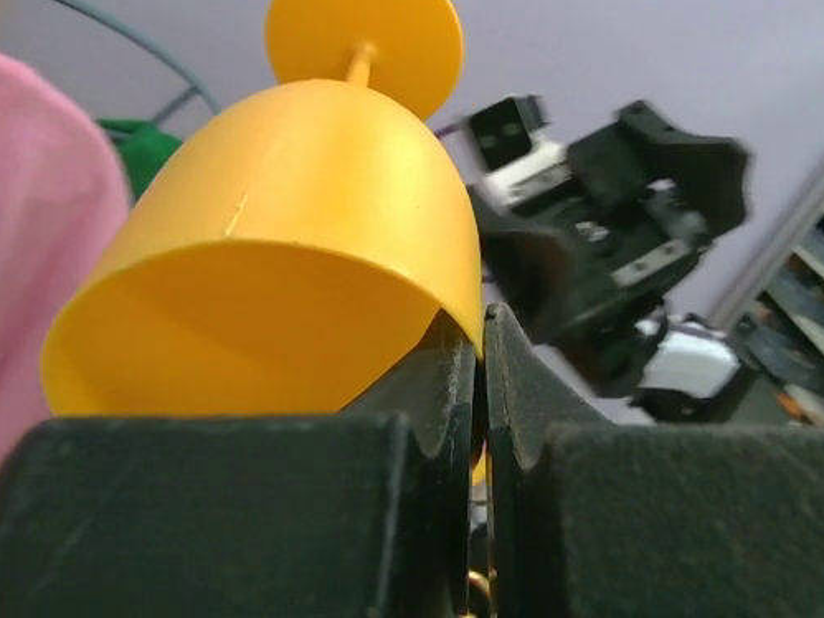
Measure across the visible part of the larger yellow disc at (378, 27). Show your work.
Physical size ≈ 7.1 cm
Endpoints: (272, 0), (461, 49)
Apparent size = √((461 − 272)² + (49 − 0)²) = 195 px
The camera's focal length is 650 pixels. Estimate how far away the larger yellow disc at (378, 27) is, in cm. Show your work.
Depth = focal length × physical size / apparent size = 650 × 7.1 / 195 = 23.7 cm
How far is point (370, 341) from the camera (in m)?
0.160
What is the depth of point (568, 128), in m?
0.823
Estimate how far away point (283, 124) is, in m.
0.121
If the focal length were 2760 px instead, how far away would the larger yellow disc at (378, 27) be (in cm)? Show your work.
Depth = focal length × physical size / apparent size = 2760 × 7.1 / 195 = 100.5 cm
